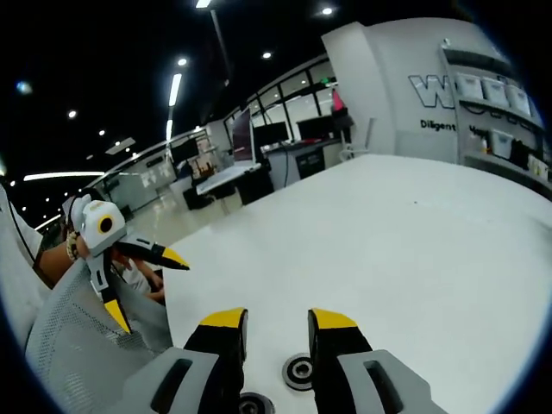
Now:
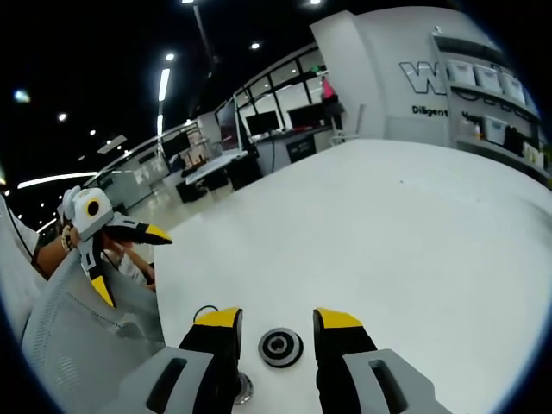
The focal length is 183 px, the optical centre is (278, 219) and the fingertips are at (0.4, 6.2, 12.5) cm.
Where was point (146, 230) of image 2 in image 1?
[162, 254]
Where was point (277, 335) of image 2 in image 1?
[301, 360]
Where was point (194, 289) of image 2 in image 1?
[205, 301]
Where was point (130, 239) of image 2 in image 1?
[143, 258]
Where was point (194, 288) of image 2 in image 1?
[205, 300]
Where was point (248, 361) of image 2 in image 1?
[270, 384]
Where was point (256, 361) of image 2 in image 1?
[279, 384]
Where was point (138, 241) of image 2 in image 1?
[152, 262]
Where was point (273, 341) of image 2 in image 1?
[298, 366]
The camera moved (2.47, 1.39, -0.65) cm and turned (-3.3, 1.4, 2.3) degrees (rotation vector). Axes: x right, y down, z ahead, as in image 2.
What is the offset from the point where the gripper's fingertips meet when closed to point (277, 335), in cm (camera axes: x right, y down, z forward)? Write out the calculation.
Match in image 1: (301, 360)
Lens distortion: too large to triangulate
Estimated depth ≈ 15.4 cm
Right of the camera ≈ -0.1 cm
Down from the camera ≈ 11.3 cm
From the fingertips = (right, down, depth) - fingertips = (-0.1, 11.3, 15.4) - (0.4, 6.2, 12.5) = (-0.5, 5.1, 2.9) cm
Is that point where the fingertips would close? no
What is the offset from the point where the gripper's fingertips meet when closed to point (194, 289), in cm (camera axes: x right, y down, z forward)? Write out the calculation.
Match in image 1: (205, 301)
Lens distortion: too large to triangulate
Estimated depth ≈ 26.6 cm
Right of the camera ≈ -14.0 cm
Down from the camera ≈ 11.6 cm
From the fingertips = (right, down, depth) - fingertips = (-14.0, 11.6, 26.6) - (0.4, 6.2, 12.5) = (-14.4, 5.4, 14.1) cm
Is that point where the fingertips would close? no
